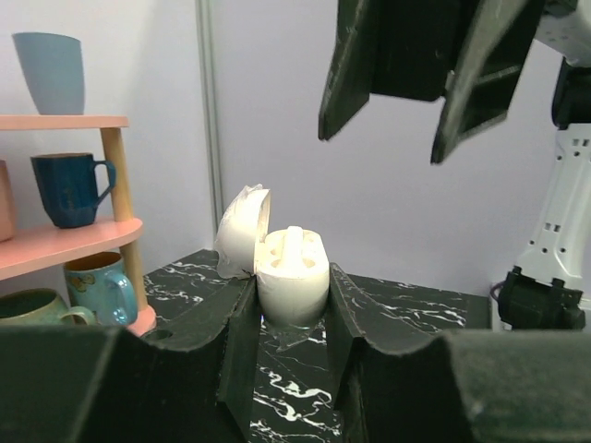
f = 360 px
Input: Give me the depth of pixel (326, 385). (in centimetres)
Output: Estimated at 9.3 cm.
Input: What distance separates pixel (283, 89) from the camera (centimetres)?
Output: That's 87.8 cm.
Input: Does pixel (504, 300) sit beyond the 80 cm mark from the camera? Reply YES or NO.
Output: NO
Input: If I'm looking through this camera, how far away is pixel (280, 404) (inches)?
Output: About 18.0 in from the camera.
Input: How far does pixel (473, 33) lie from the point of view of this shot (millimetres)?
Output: 138 mm, roughly.
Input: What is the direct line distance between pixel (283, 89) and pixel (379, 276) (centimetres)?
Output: I'd say 50.7 cm.
